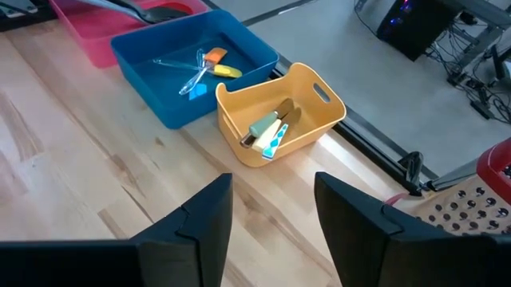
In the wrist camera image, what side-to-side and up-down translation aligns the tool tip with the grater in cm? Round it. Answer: Move 23 cm to the right and 12 cm down to align with the grater.
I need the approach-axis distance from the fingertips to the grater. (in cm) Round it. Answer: The grater is 15 cm ahead.
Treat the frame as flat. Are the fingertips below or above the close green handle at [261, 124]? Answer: The fingertips appear below the close green handle at [261, 124] in the frame.
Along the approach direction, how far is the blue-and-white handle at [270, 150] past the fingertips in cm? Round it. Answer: Estimated 22 cm.
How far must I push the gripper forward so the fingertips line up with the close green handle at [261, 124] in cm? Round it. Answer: About 26 cm, forward only.
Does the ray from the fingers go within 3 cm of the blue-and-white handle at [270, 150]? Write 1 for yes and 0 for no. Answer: 0
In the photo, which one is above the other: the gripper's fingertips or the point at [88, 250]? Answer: The gripper's fingertips appear above the point at [88, 250] in the photo.
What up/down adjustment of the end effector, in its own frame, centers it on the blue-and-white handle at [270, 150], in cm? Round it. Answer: The gripper's vertical error to the blue-and-white handle at [270, 150], expressed in its own frame, is 7 cm down.
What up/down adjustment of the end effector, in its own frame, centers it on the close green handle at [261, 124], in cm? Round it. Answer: The up/down move of the end effector in its own frame that lines it up with the close green handle at [261, 124] is 5 cm down.
